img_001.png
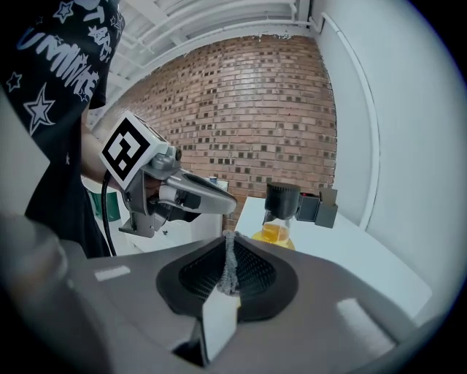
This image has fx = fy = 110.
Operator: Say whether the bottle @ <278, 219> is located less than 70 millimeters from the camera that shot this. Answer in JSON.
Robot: {"result": false}
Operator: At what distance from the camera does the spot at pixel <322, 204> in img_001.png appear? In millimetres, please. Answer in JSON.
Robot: {"result_mm": 375}
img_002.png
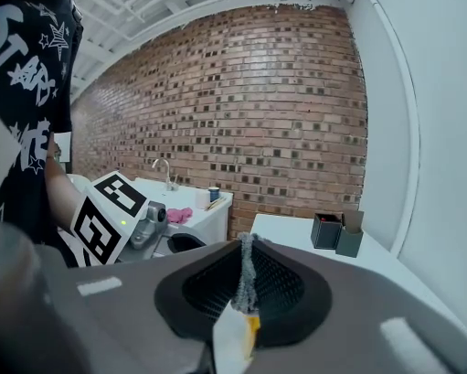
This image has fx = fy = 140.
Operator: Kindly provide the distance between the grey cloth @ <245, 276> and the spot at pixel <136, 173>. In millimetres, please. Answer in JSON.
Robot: {"result_mm": 1481}
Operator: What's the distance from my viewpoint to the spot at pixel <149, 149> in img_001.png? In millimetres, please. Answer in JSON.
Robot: {"result_mm": 92}
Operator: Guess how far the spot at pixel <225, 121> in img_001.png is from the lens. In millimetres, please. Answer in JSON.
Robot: {"result_mm": 814}
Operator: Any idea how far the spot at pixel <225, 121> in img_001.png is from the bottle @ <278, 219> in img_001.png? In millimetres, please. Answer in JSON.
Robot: {"result_mm": 898}
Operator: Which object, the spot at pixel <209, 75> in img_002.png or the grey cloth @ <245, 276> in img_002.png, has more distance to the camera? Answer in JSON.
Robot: {"result": "spot at pixel <209, 75> in img_002.png"}
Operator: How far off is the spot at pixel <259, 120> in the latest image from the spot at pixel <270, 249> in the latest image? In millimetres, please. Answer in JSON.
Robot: {"result_mm": 816}
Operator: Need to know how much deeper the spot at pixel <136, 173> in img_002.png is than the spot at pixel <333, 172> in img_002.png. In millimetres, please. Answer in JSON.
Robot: {"result_mm": 548}
